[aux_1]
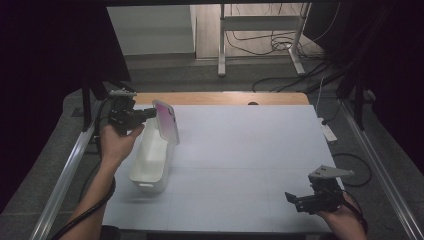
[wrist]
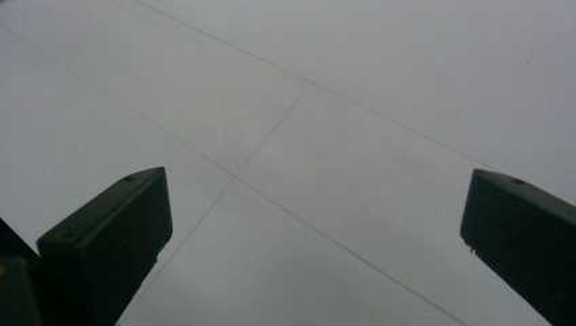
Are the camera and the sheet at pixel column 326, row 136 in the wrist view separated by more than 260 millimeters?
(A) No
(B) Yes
A
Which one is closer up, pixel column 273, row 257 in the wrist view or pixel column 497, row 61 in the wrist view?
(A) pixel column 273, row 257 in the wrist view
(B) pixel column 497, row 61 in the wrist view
A
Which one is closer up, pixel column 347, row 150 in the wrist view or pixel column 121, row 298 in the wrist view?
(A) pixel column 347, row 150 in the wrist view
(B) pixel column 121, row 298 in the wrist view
B
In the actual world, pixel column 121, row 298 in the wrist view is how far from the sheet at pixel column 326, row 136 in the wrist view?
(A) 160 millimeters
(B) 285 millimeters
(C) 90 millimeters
A
